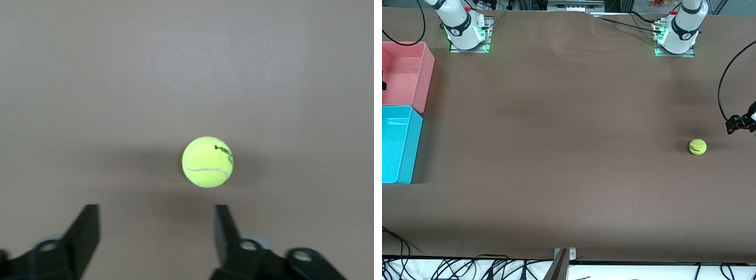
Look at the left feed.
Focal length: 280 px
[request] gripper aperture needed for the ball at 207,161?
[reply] 65 millimetres.
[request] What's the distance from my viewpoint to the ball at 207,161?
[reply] 338 millimetres.
